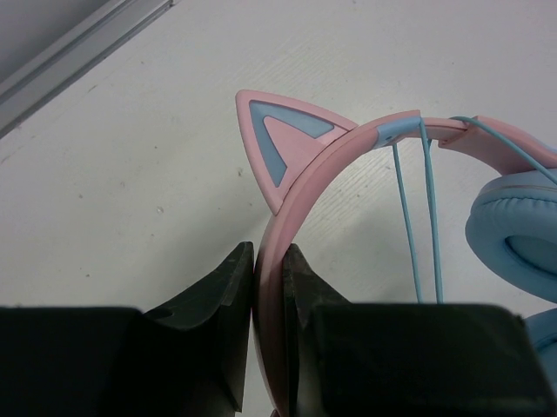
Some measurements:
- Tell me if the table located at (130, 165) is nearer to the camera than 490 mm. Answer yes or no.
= Yes.
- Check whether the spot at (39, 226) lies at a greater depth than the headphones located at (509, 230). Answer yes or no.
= Yes.
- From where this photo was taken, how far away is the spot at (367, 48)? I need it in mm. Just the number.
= 359
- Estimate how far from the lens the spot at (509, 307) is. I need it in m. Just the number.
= 0.349
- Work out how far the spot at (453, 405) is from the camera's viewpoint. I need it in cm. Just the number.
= 2.8
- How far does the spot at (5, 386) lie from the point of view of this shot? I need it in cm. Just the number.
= 2.9
